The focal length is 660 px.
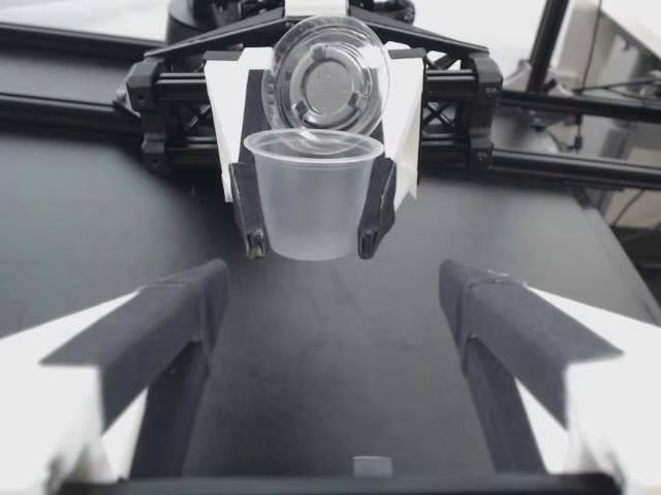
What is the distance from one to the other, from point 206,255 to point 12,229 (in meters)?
0.127

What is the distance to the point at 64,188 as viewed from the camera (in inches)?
18.80

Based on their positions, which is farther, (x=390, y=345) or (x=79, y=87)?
(x=79, y=87)

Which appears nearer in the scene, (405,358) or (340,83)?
(340,83)

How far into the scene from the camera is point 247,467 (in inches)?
12.12

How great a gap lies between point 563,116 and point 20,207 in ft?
1.827

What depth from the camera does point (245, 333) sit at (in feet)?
1.247

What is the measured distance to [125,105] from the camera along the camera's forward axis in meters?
0.532

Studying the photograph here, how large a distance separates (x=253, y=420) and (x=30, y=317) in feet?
0.474

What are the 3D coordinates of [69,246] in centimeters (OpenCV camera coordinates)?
(-18.1, 0.2, 42.4)

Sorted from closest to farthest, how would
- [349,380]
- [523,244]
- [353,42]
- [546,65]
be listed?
1. [353,42]
2. [349,380]
3. [523,244]
4. [546,65]

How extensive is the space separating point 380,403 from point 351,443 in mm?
31

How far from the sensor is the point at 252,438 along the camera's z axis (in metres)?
0.322

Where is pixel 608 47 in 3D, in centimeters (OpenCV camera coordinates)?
(45.8, -35.0, 116.9)

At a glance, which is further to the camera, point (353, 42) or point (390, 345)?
point (390, 345)

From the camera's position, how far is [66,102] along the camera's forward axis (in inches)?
21.39

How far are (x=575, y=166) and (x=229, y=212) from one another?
31.1 centimetres

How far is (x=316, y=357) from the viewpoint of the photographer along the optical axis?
372 mm

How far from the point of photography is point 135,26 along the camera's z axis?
780 mm

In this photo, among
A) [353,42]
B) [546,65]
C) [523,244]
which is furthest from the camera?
[546,65]

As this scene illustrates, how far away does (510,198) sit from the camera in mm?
551

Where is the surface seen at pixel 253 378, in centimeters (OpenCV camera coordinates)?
(-5.2, 7.3, 35.3)

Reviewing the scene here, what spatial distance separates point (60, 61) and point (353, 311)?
0.442m
